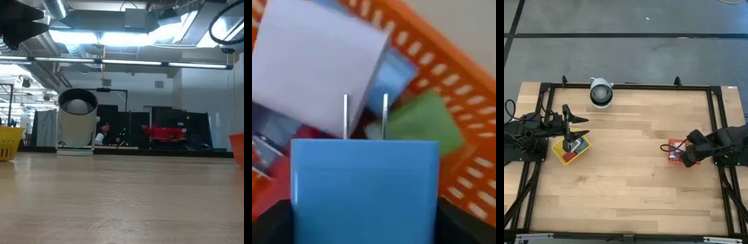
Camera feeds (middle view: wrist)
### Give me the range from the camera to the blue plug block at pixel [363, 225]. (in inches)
4 inches

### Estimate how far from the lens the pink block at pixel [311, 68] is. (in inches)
4 inches

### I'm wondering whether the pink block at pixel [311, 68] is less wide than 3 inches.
yes

